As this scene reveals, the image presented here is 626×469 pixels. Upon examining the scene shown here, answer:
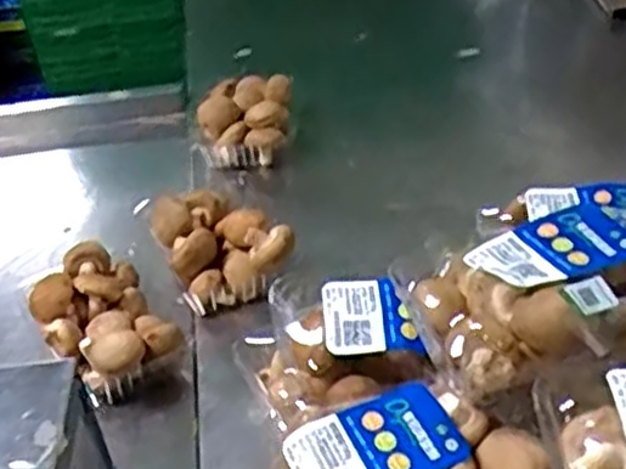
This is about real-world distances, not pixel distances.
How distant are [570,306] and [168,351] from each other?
1.195 ft

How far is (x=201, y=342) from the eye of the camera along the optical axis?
789mm

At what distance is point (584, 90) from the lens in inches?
55.12

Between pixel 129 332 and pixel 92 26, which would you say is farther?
pixel 92 26

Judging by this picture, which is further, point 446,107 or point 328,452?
point 446,107

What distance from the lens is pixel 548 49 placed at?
1.431 m

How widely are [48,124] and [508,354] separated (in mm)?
833

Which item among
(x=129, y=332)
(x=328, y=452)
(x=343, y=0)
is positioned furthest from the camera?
(x=343, y=0)

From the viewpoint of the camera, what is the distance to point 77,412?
515mm

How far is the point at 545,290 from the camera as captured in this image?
50.3cm

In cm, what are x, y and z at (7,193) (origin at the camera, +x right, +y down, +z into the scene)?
(-45.7, -6.1, 123.8)

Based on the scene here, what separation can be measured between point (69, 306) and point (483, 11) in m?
1.034

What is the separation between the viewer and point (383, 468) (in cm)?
48.1

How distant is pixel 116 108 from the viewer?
44.50 inches

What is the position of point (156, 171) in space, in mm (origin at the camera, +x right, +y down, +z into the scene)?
(-216, -86, 1149)

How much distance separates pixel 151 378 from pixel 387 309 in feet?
0.805

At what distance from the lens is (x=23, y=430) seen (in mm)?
479

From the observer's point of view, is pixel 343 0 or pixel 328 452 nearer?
pixel 328 452

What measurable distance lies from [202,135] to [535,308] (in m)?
0.573

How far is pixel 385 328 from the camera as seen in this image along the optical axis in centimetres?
57.6

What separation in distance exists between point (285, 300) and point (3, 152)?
2.204ft

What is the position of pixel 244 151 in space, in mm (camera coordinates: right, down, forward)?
(-79, -96, 966)

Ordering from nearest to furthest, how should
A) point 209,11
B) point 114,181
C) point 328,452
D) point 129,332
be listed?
point 328,452 → point 129,332 → point 114,181 → point 209,11
